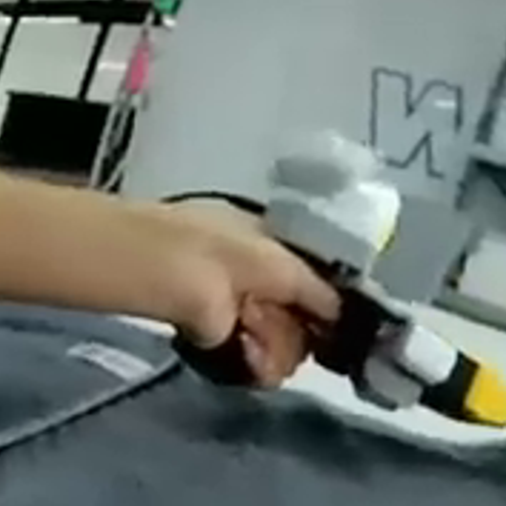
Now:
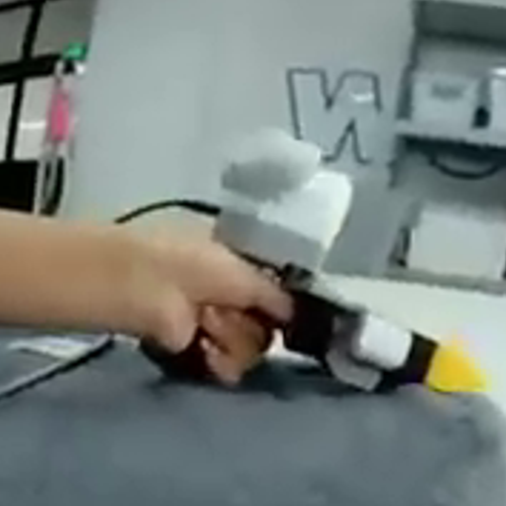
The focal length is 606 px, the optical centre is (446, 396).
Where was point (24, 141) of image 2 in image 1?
[100, 82]
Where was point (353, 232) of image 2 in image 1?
[407, 249]
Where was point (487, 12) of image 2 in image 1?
out of view
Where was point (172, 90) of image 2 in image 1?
[257, 66]
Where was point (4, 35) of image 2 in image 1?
out of view
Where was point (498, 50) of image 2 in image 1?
out of view
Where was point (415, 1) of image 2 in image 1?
out of view
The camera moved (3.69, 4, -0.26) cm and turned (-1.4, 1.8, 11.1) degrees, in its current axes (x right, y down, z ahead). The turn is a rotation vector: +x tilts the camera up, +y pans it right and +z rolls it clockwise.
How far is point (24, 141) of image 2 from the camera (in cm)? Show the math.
Match in image 1: (100, 82)
Lens distortion: too large to triangulate
Depth ≈ 286.3 cm
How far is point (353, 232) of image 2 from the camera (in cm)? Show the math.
Match in image 1: (407, 249)
Lens distortion: too large to triangulate
Depth ≈ 193.5 cm
